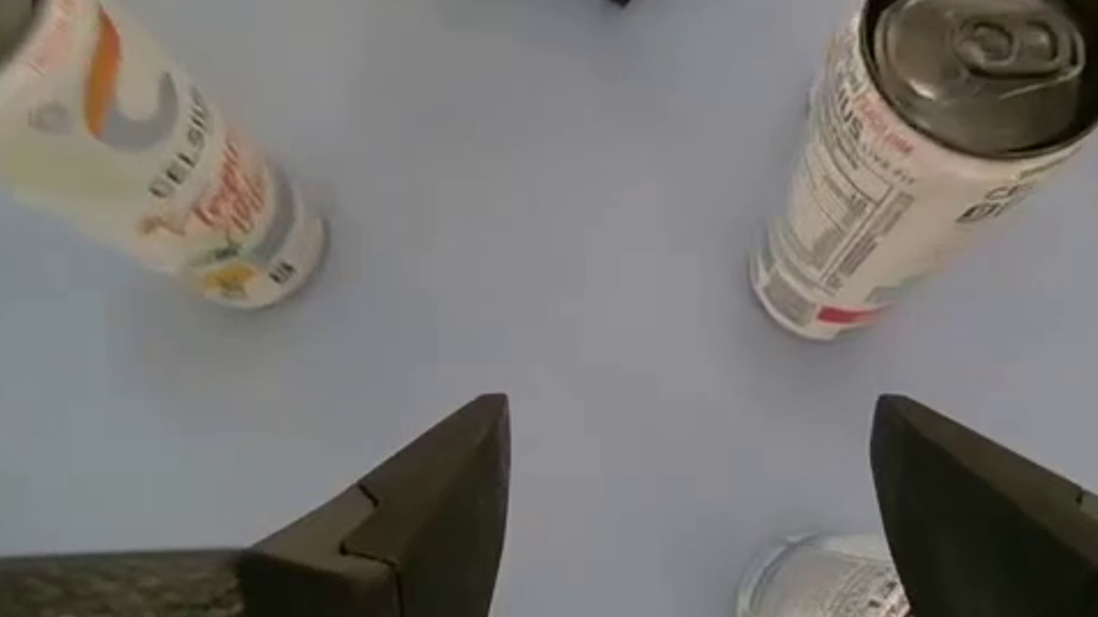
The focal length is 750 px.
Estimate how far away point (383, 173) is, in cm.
31.4
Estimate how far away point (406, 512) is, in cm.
7.0
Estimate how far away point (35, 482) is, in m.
0.278
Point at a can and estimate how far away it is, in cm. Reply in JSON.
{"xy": [35, 88], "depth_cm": 16.2}
